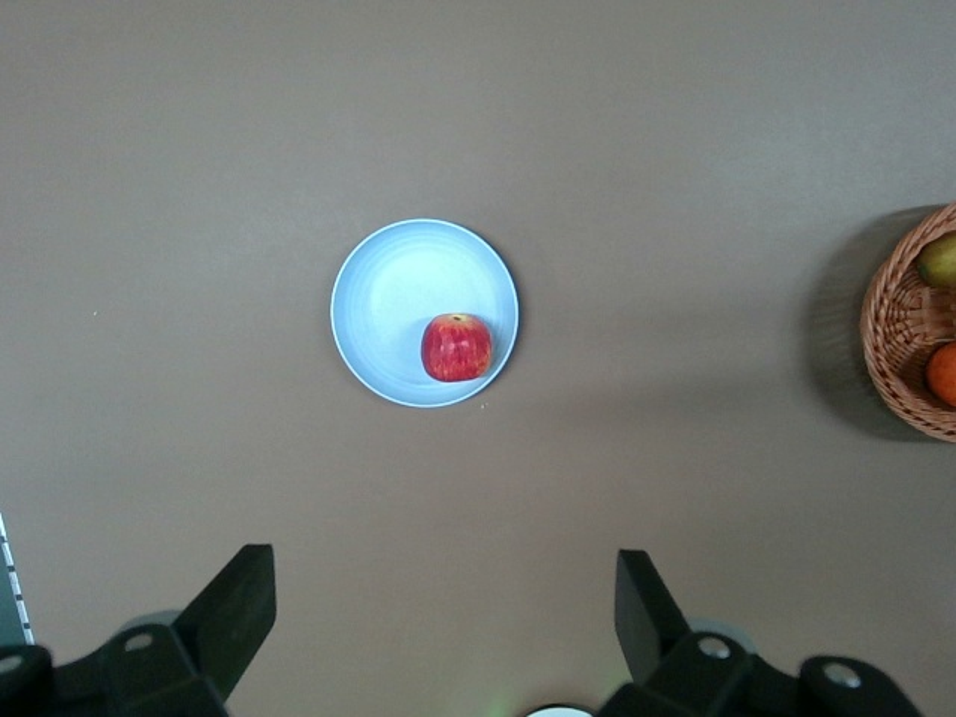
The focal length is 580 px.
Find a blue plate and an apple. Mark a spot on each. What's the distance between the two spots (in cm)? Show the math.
Blue plate: at (390, 299), depth: about 62.8 cm
Apple: at (456, 348), depth: about 57.2 cm
Offset in the image plane: about 9.2 cm
Depth offset = 62.8 - 57.2 = 5.6 cm
Distance = sqrt(offset in the image plane^2 + depth offset^2) = sqrt(9.2^2 + 5.6^2) = 10.8 cm
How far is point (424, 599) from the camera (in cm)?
69.2
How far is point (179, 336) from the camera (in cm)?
65.3
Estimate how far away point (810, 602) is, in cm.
66.5
